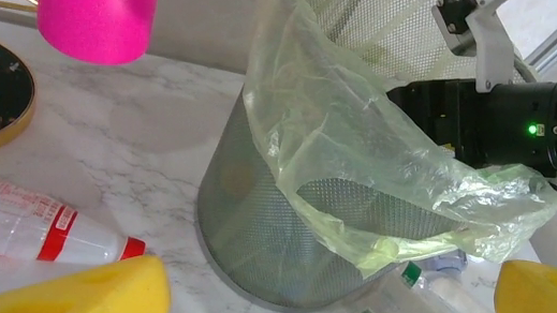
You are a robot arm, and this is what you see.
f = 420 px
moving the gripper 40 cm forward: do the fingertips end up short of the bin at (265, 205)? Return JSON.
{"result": false}

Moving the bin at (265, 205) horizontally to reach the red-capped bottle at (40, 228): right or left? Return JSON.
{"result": "left"}

